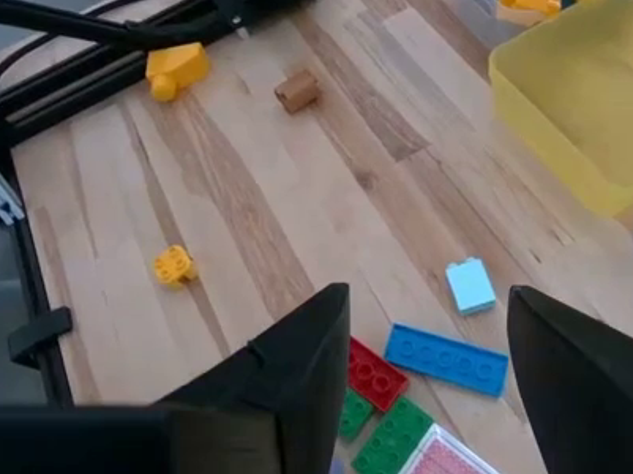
[request] Which direction on screen, down or up, brings the blue brick at (430,354) to the green brick at (393,441)?
[reply] down
[request] Is a gripper opening of 70 millimetres too small to fit around the blue brick at (430,354)? Return a boolean.
[reply] false
